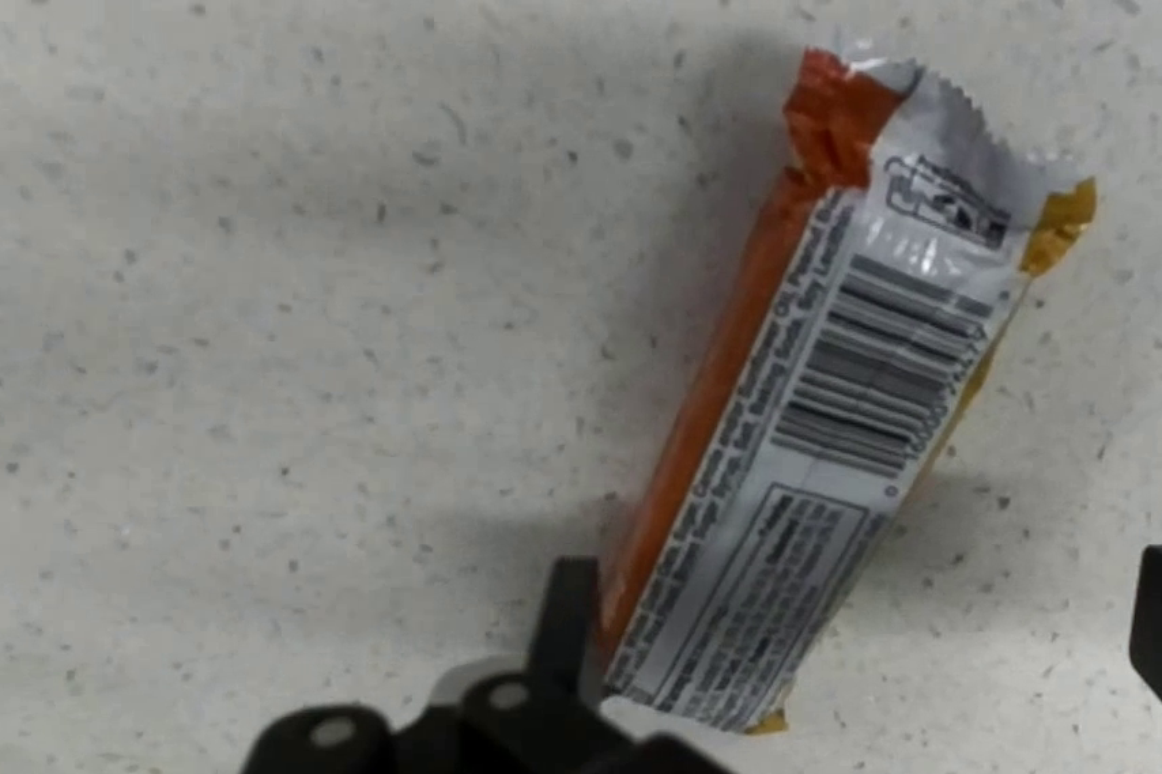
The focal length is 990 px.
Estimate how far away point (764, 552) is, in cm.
16.4
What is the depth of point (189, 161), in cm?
16.0
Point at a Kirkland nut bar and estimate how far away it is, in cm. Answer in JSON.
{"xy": [919, 219], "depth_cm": 14.2}
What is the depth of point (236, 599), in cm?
20.2
